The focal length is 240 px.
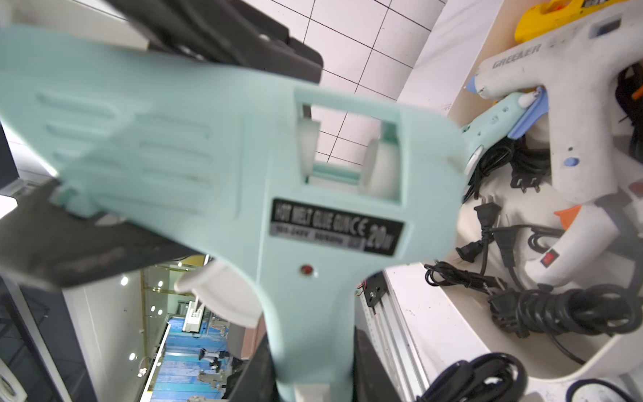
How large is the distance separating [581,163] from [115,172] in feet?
0.966

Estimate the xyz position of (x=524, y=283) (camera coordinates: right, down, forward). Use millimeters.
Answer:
(226, 86, 276)

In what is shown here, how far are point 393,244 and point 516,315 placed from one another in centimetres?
25.3

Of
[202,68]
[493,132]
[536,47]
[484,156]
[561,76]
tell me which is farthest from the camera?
[484,156]

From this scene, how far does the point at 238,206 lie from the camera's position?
5.7 cm

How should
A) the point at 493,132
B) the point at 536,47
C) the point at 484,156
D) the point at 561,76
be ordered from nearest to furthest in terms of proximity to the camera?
1. the point at 561,76
2. the point at 536,47
3. the point at 493,132
4. the point at 484,156

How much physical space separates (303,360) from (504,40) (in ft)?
1.315

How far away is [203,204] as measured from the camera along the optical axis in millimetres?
57

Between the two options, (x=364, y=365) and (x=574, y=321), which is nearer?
(x=364, y=365)

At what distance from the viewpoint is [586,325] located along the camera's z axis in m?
0.181

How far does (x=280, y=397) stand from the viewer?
0.247 feet

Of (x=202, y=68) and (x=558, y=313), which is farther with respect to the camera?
(x=558, y=313)

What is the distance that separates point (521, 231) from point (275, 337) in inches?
13.10

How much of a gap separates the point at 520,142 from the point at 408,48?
0.432 metres

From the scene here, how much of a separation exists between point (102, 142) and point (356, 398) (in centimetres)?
9.6

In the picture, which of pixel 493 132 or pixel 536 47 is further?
pixel 493 132

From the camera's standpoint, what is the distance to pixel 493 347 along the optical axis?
22.5 centimetres

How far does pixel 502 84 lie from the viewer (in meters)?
0.268

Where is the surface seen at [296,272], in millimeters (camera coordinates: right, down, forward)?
(-6, 17, 61)

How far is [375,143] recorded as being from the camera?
0.061 meters

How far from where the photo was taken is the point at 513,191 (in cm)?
31.0

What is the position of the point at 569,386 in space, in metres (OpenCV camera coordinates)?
(0.227, 0.159, 0.227)

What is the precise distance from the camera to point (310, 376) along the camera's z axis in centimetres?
7.1
